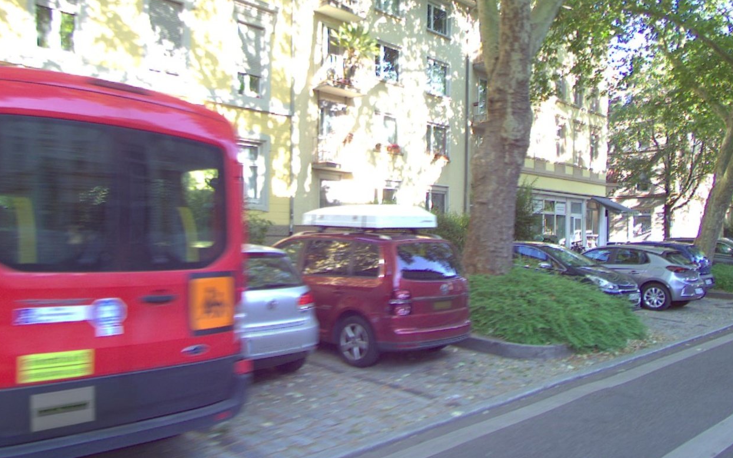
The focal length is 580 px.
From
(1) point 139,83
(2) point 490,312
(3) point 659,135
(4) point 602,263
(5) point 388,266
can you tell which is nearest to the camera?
(1) point 139,83

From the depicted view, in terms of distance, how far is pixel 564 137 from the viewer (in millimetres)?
36022

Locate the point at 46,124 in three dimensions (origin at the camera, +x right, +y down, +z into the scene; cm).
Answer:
(-172, -54, 302)

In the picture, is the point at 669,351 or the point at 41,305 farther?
the point at 669,351

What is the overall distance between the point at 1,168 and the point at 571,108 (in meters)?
36.9

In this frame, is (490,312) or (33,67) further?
(490,312)

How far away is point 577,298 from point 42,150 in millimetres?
8356

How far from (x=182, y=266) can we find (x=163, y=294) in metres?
0.21

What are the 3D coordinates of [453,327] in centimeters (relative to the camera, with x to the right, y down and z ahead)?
(107, 118, 736)

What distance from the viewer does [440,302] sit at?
7.30m

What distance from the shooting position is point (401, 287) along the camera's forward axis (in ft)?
22.5

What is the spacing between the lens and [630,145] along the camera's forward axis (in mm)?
52914

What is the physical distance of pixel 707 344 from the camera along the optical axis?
9.66m

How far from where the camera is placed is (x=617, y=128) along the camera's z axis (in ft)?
158

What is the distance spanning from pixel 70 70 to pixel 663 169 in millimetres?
54832

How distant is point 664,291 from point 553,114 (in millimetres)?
22616

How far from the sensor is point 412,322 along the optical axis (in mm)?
7025

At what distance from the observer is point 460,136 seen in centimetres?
2816

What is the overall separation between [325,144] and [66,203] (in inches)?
717

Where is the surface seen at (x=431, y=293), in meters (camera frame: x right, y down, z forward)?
(0.78, 0.76, 7.21)

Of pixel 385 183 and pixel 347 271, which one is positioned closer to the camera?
pixel 347 271

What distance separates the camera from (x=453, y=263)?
790 cm

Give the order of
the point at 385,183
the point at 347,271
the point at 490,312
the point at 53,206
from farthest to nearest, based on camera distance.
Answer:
the point at 385,183 > the point at 490,312 > the point at 347,271 > the point at 53,206
